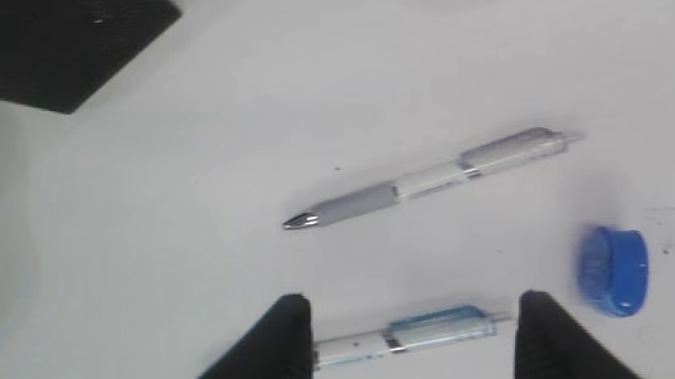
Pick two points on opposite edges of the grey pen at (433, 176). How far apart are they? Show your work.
True size ≈ 14.5 cm
Endpoints: (282, 225), (571, 132)
Size in the image = √((571 − 282)² + (225 − 132)²) = 304 px
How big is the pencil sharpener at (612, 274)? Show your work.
True size ≈ 3.8 cm
Endpoints: (612, 228), (612, 316)
Size in the image = 316 − 228 = 88 px
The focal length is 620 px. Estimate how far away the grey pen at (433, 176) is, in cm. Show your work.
Depth = focal length × true size / size in the image = 620 × 14.5 / 304 = 29.6 cm
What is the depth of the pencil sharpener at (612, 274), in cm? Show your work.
Depth = focal length × true size / size in the image = 620 × 3.8 / 88 = 26.8 cm
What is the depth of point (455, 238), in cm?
29.8
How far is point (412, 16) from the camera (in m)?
0.298
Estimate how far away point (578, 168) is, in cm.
30.1
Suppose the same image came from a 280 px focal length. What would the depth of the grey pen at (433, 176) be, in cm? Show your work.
Depth = focal length × true size / size in the image = 280 × 14.5 / 304 = 13.4 cm
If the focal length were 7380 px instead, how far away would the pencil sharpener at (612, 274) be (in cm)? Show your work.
Depth = focal length × true size / size in the image = 7380 × 3.8 / 88 = 318.7 cm
